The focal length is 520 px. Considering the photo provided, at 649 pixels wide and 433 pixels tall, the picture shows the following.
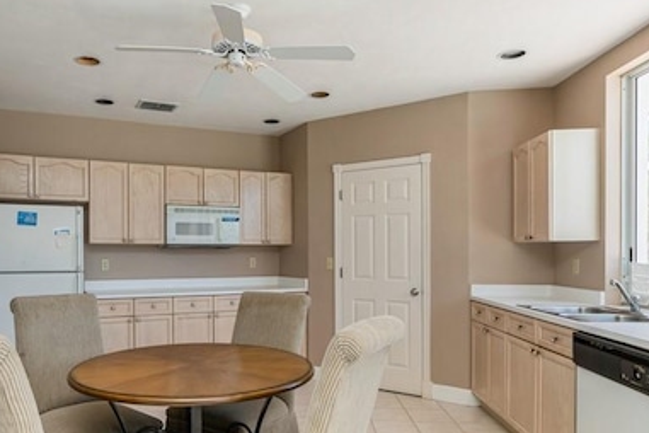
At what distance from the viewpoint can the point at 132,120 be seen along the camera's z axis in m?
4.89

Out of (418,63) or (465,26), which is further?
(418,63)

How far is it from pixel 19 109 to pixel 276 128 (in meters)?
2.43

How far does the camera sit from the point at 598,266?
12.2 ft

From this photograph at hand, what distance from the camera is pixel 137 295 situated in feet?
14.3

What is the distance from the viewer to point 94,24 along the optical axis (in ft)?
9.19

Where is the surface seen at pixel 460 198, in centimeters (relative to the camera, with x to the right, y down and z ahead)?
(104, -13, 436)

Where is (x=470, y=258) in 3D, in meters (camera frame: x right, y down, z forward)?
(1.11, 0.34, 4.28)

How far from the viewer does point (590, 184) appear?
12.3 feet

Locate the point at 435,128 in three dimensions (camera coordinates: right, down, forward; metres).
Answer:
(0.87, -0.70, 4.50)

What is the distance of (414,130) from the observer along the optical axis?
15.1 ft

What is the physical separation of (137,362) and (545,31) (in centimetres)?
289

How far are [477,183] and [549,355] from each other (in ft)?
5.46

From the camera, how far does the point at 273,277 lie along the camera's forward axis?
5.55 metres

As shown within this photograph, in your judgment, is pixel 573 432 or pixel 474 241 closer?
pixel 573 432

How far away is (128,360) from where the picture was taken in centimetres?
218

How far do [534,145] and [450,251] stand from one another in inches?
38.3

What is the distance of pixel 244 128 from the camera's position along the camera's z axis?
17.6 feet

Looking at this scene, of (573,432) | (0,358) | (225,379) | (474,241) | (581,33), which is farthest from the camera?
(474,241)

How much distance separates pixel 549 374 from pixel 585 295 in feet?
3.33

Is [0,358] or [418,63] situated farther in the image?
[418,63]

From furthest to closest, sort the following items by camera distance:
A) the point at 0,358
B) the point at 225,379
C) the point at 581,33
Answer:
the point at 581,33
the point at 225,379
the point at 0,358

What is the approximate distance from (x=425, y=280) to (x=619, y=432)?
2152mm
